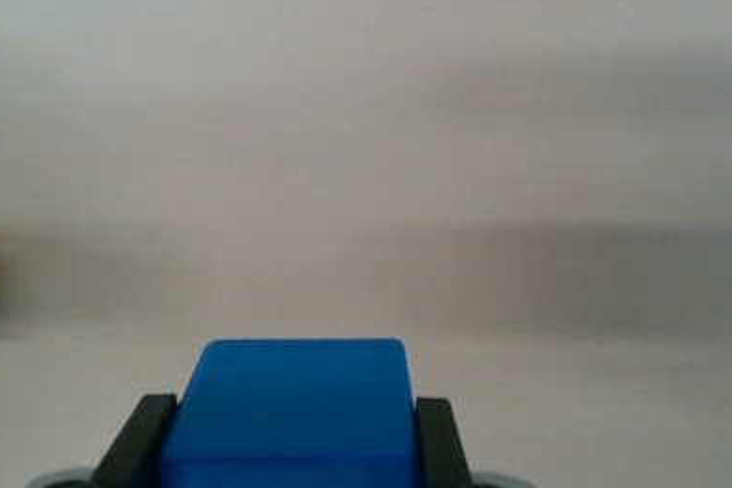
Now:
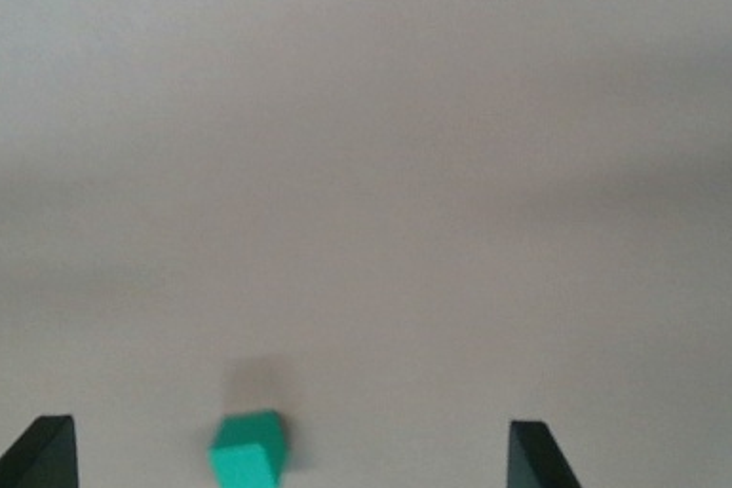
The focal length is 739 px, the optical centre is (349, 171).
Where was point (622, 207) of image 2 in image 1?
out of view
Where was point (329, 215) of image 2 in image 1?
[651, 420]
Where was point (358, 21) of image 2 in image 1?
out of view
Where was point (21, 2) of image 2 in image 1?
[253, 28]
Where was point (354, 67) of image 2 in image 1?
out of view
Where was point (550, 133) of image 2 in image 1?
out of view
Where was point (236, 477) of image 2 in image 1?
out of view
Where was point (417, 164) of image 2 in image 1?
out of view
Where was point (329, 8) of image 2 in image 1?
out of view
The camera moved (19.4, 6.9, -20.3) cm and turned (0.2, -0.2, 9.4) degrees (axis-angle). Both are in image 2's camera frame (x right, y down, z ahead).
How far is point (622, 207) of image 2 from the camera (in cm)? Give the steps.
Same point in image 1: out of view, so can't triangulate
Depth: about 56.2 cm
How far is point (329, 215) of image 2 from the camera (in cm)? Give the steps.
Same point in image 1: (651, 420)
Lens distortion: small
Without the rotation = (651, 420) rotated by (-0.2, 0.2, -9.4) degrees = (691, 370)
Parallax in x = 691 - 329 = 362 px
Pixels from centre = 691 - 349 = 342 px
Depth = (focal length * move right - pixels from centre * move ahead) / parallax = (739 * 19.4 - 342 * (-20.3)) / 362 = (14336.6 - (-6942.6)) / 362 = 21279.2 / 362 = 58.8 cm
